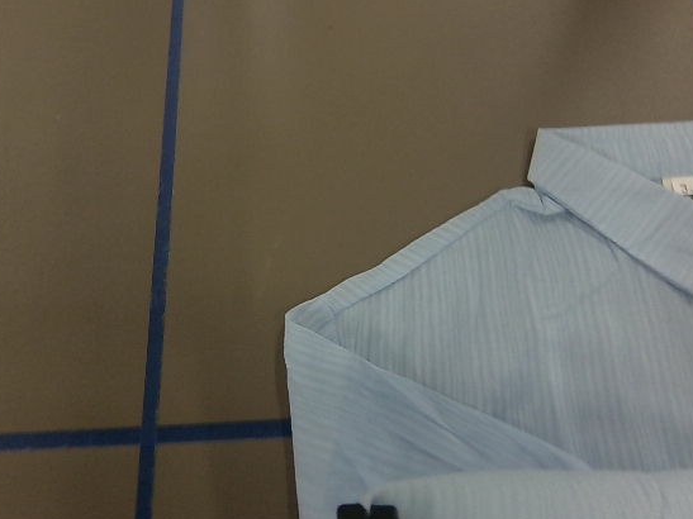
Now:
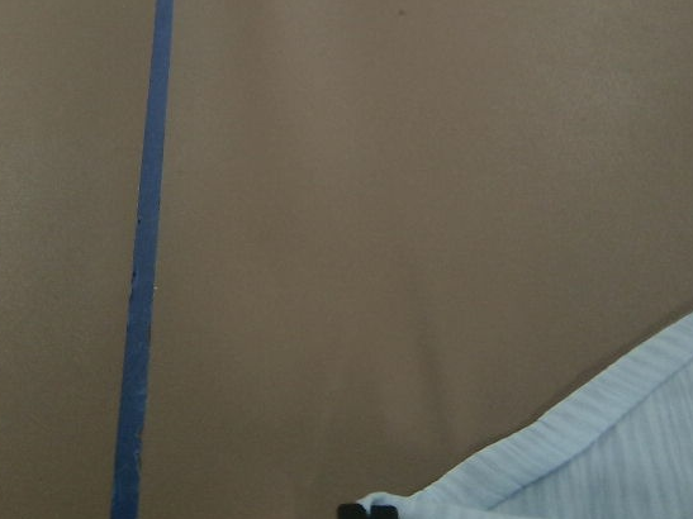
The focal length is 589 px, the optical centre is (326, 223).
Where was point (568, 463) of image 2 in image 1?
[393, 284]
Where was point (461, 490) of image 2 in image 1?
[338, 296]
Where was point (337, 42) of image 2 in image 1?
[288, 45]
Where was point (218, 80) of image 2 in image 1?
[212, 66]
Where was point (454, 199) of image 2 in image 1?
[350, 146]
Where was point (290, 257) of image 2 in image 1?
[253, 176]
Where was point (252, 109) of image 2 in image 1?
[233, 86]
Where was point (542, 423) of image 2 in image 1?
[383, 264]
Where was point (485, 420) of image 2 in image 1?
[354, 263]
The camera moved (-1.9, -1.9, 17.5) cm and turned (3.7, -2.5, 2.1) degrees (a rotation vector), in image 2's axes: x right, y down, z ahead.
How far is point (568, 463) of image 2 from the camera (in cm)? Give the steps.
Match in image 1: (393, 284)
Lens distortion: small
Corrected for the turn = (393, 284) rotated by (-3.7, 2.5, -2.1) degrees = (423, 320)
Parallax in x = 423 - 568 = -145 px
Pixels from centre = 423 - 326 = 97 px
Depth = (focal length * move right - pixels from centre * move ahead) / parallax = (589 * (-1.9) - 97 * 17.5) / (-145) = (-1119.1 - 1697.5) / (-145) = -2816.6 / (-145) = 19.4 cm
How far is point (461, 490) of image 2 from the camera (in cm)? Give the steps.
Match in image 1: (338, 296)
Lens distortion: small
Corrected for the turn = (338, 296) rotated by (-3.7, 2.5, -2.1) degrees = (367, 334)
Parallax in y = 334 - 490 = -156 px
Pixels from centre = 334 - 223 = 111 px
Depth = (focal length * move down - pixels from centre * move ahead) / parallax = (589 * (-1.9) - 111 * 17.5) / (-156) = (-1119.1 - 1942.5) / (-156) = -3061.6 / (-156) = 19.6 cm
